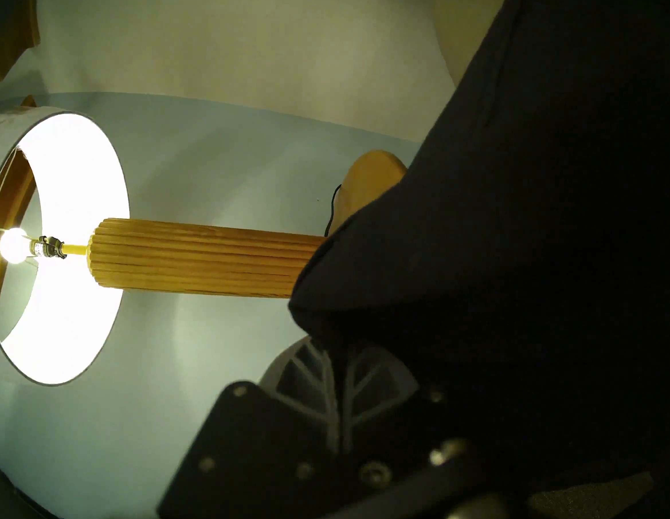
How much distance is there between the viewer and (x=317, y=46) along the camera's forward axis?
891 mm

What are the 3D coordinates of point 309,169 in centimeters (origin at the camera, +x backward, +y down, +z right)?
(-107.2, -34.9, -9.8)

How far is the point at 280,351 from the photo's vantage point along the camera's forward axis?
783 mm

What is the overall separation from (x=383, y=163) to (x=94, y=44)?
1.196 m

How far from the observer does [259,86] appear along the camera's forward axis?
3.403 feet

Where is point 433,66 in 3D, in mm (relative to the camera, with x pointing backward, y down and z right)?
(-956, -719, 366)

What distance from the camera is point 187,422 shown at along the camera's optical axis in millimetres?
647

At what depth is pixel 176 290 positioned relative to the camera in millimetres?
440

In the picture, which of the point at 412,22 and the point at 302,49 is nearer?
the point at 412,22

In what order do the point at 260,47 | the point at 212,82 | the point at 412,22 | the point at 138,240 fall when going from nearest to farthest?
the point at 138,240 < the point at 412,22 < the point at 260,47 < the point at 212,82

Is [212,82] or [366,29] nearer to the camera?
[366,29]

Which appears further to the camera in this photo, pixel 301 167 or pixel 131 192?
pixel 301 167

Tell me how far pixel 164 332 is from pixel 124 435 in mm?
286

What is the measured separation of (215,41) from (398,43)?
0.630 metres

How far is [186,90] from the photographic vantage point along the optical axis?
1.021 meters

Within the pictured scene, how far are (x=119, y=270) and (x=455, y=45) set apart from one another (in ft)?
1.696

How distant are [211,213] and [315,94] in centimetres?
63.3

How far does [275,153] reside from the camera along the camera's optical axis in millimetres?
1056

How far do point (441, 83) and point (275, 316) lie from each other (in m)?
1.066

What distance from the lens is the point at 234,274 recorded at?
17.41 inches

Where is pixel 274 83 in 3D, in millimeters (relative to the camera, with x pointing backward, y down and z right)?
(-1025, -684, -234)

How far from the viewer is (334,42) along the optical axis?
877 mm

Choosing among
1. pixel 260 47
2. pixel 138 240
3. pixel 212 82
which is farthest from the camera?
pixel 212 82
